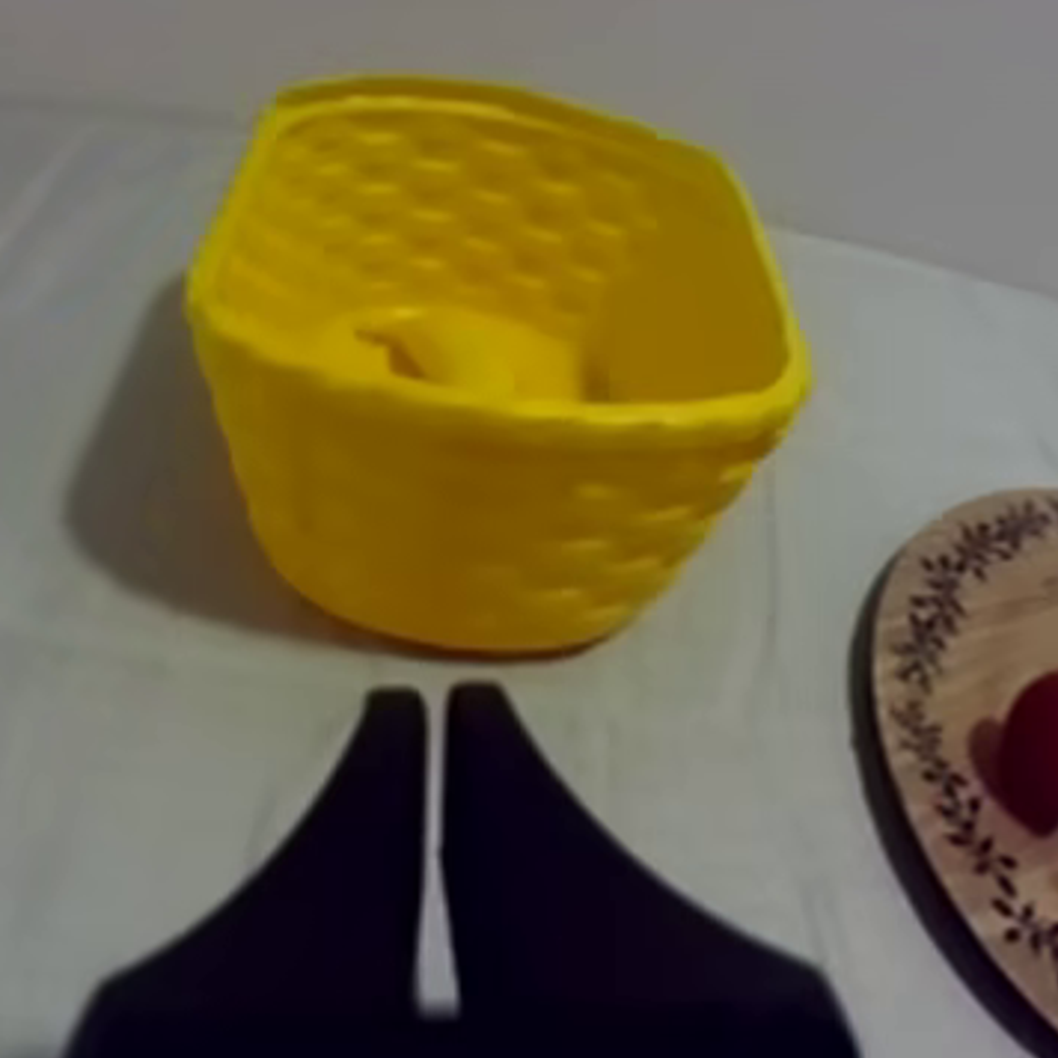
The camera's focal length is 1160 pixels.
[request] Could you tell me the width of the yellow basket seen at (491, 530)?
[reply] 18.4 centimetres
[request] Depth estimate for the yellow basket seen at (491, 530), please.
[reply] 34.4 centimetres
